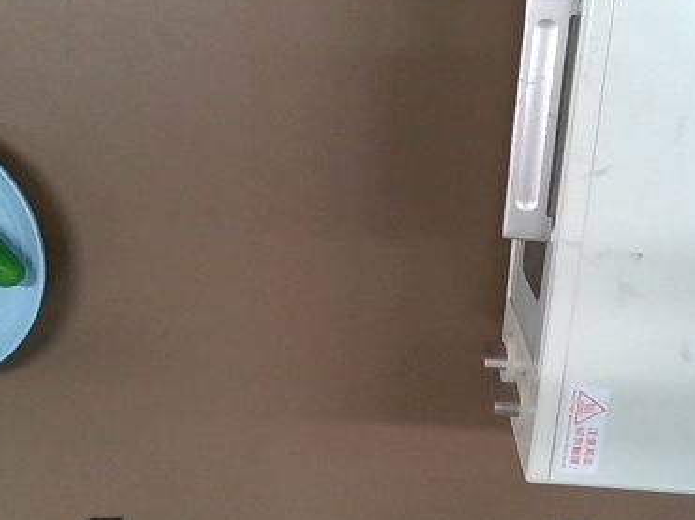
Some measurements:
In this photo, of pixel [459, 330] and pixel [568, 343], the one closer to the camera is pixel [568, 343].
Seen from the camera, pixel [602, 92] lies at a depth of 35.2 cm.
Pixel [246, 477] sits 66.1 cm from the camera.
Looking through the camera, pixel [310, 335] is about 62.1 cm away.
